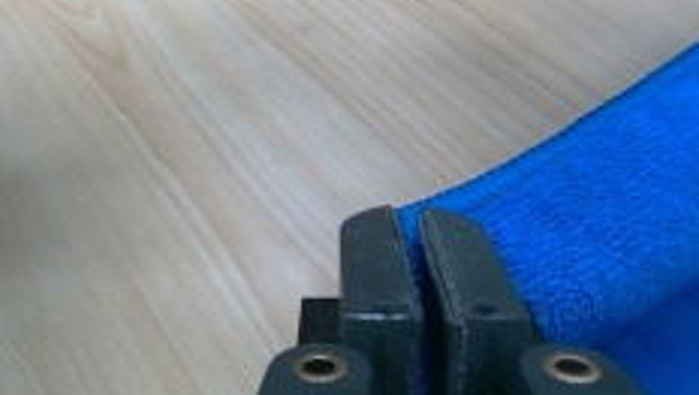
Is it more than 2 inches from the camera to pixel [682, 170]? Yes.
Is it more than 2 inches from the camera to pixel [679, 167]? Yes.
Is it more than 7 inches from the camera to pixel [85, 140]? Yes.
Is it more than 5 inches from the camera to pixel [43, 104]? Yes.
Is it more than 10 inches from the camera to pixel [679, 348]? No.
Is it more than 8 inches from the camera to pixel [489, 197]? No.
